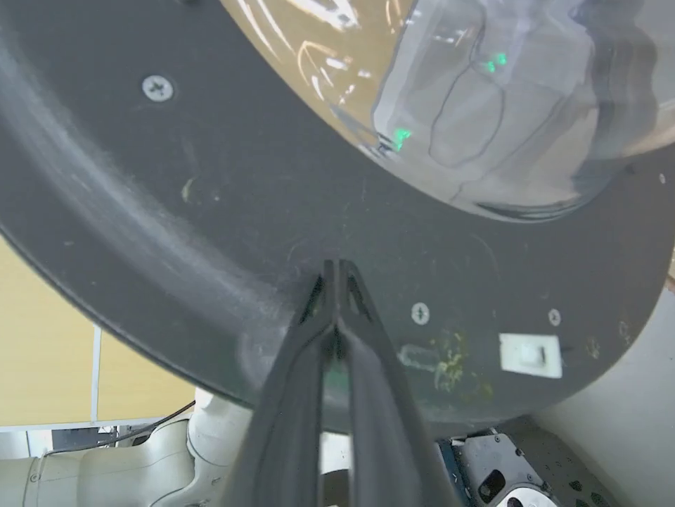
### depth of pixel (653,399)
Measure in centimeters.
44.8 cm.

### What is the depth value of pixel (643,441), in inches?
17.6 in.

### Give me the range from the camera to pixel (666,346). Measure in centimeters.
44.9 cm.

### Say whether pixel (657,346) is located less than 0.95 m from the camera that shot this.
Yes.

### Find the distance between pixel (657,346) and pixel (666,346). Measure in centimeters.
1.1 cm.

